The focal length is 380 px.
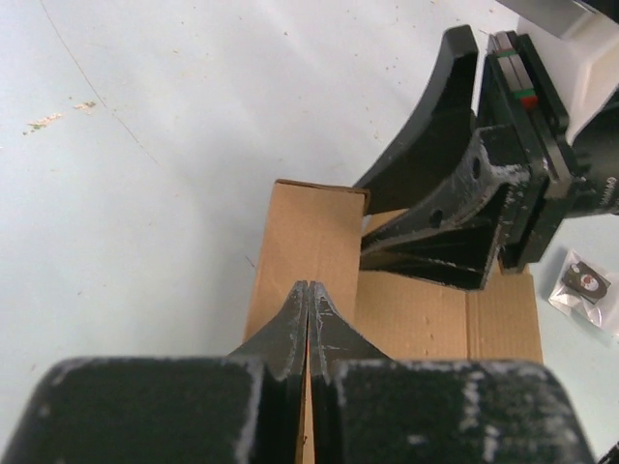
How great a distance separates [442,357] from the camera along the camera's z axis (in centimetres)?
25.7

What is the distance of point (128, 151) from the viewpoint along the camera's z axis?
0.30 metres

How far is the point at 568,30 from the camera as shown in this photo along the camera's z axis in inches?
4.69

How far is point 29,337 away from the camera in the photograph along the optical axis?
0.790 ft

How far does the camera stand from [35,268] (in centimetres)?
25.8

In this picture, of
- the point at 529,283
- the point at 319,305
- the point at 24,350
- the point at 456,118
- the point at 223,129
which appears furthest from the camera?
the point at 223,129

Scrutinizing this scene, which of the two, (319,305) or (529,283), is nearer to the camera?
(319,305)

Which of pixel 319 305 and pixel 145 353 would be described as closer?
pixel 319 305

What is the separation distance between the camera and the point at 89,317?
249mm

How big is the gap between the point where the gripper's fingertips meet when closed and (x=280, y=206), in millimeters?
53

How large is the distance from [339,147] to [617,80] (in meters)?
0.22

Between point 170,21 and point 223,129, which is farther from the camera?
point 170,21

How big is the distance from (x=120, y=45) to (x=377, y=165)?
27.7cm

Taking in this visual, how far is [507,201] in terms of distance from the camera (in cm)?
13.1

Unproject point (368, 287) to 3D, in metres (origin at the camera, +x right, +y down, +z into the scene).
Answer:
(0.044, 0.040, 0.270)

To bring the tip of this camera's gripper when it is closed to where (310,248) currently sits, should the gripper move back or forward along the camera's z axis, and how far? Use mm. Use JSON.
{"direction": "forward", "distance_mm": 33}

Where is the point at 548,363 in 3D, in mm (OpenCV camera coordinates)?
(173, 95, 265)

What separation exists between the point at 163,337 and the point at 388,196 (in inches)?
6.75

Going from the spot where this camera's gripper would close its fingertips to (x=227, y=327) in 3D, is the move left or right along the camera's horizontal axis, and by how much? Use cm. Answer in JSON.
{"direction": "left", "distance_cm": 5.2}

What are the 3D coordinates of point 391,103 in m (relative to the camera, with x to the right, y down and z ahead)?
(0.076, -0.116, 0.342)

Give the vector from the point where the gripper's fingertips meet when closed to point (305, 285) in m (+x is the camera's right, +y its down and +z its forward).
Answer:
(0.001, 0.002, -0.011)

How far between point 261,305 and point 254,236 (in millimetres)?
116

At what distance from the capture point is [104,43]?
339 millimetres

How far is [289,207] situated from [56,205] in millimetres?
195

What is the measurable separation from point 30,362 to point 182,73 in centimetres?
25.0

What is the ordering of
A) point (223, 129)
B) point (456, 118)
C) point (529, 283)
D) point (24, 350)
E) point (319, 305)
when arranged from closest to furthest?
point (319, 305)
point (456, 118)
point (24, 350)
point (529, 283)
point (223, 129)

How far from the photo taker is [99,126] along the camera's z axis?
1.003 ft
